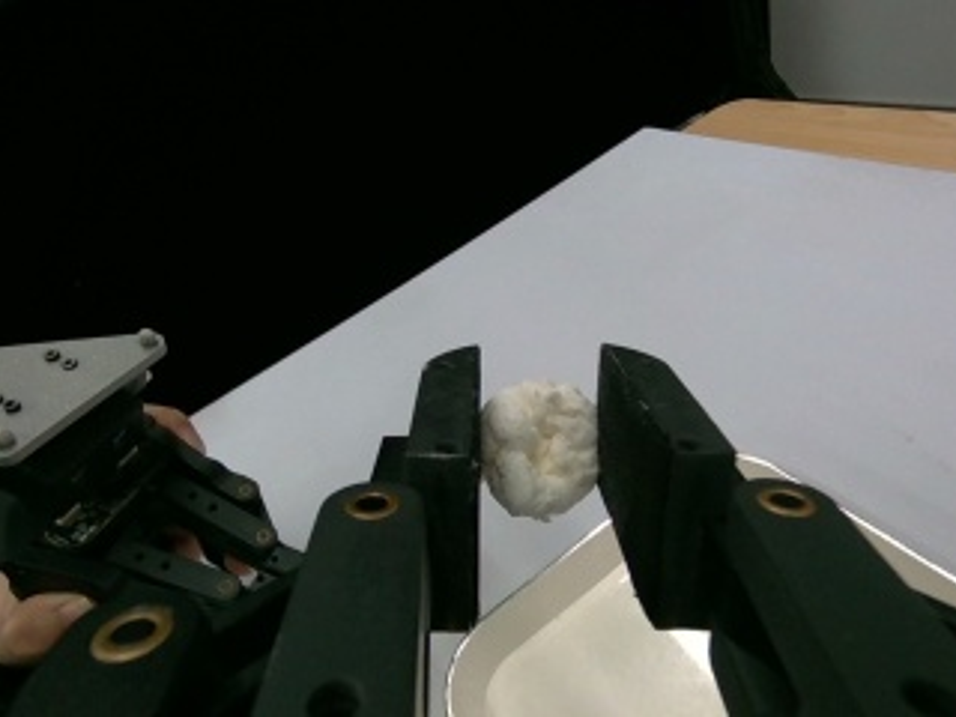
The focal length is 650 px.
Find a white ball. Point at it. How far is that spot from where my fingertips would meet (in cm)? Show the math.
Where the fingertips would meet: pixel (537, 395), depth ≈ 11.2 cm
White ball: pixel (539, 449), depth ≈ 9.2 cm
Ahead = object depth - fingertip depth = 9.2 - 11.2 = -2.0 cm
Right of the fingertips ≈ -0.1 cm
Down from the fingertips ≈ 0.6 cm
Straight-line distance = sqrt(ahead^2 + right^2 + down^2) = sqrt((-2.0)^2 + (-0.1)^2 + 0.6^2) = 2.1 cm
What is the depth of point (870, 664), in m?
0.047
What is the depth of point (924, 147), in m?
0.420
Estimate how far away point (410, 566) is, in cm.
6.1
